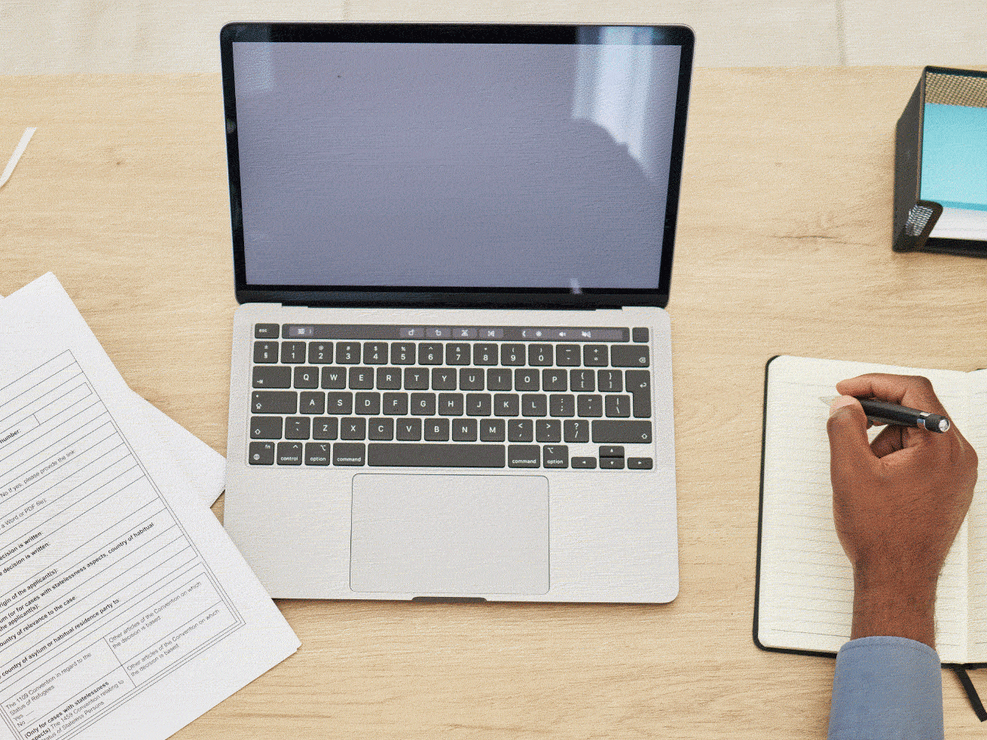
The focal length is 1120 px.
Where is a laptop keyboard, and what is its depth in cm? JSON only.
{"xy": [450, 397], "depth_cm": 76.0}
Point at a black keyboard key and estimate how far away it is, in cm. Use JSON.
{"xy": [435, 455], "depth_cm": 75.2}
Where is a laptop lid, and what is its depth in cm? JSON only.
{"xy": [455, 162], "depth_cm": 72.9}
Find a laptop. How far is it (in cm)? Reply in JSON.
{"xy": [455, 308], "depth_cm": 77.7}
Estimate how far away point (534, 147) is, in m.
0.723
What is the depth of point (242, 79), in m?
0.700
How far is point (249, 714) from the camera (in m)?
0.725
